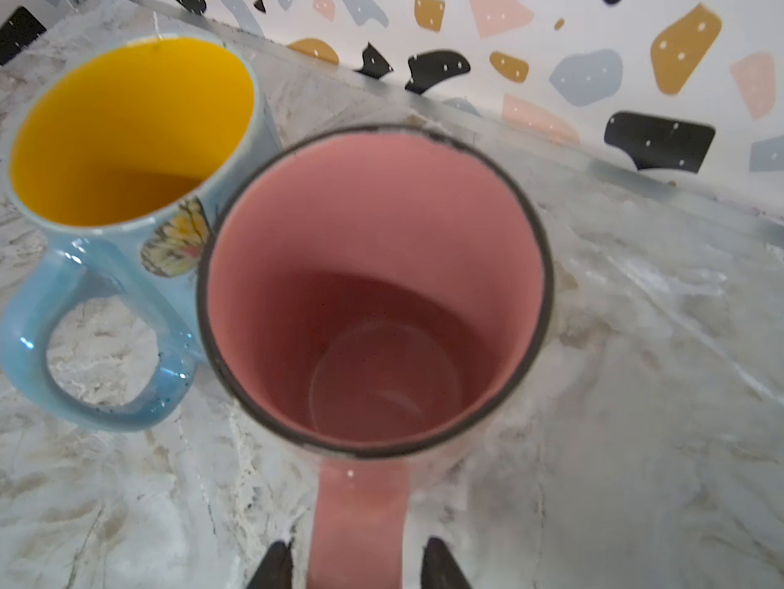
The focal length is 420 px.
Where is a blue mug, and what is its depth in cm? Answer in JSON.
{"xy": [144, 138], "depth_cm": 16.9}
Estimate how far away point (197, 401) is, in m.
0.22
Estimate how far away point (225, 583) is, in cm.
18.2
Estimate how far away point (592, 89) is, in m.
0.26
